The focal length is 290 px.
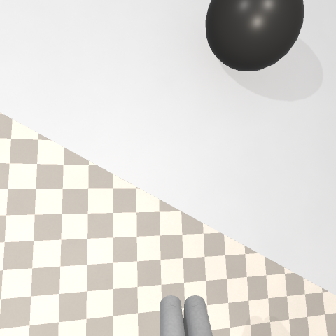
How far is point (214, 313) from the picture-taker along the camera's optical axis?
17.0 cm

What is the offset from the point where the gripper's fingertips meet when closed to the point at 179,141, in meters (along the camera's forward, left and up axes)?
(0.082, -0.002, 0.068)

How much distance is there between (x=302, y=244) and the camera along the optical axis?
0.20 m

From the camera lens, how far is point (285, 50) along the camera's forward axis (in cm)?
16.9

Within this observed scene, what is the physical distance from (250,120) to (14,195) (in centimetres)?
15.3

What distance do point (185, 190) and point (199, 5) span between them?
13.1 centimetres

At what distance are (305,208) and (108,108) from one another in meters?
0.15

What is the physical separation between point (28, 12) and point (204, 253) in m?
0.18

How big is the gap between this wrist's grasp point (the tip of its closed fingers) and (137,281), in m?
0.07

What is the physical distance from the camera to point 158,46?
7.48 inches

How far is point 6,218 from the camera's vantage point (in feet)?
0.49

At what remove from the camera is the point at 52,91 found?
0.17 metres

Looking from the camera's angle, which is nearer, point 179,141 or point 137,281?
point 137,281

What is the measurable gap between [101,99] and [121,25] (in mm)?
53

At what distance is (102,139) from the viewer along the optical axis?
169 millimetres

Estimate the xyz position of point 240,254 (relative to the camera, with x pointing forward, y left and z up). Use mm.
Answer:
(181, -45, -54)

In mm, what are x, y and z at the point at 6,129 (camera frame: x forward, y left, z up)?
(155, 87, 21)

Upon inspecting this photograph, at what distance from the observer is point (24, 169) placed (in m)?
0.15

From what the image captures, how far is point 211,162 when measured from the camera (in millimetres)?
186

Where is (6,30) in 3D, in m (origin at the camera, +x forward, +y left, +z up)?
(0.164, 0.092, 0.078)

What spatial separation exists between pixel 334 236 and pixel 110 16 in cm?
21.0
